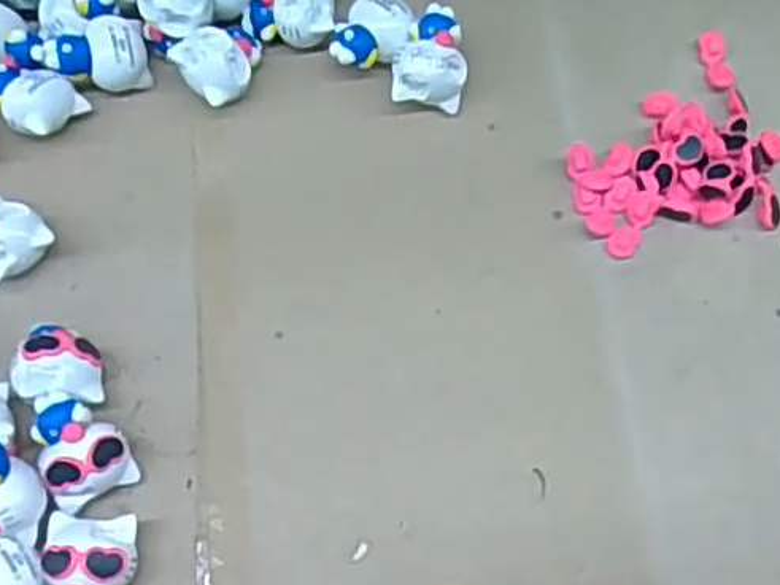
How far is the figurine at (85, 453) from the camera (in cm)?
29.6
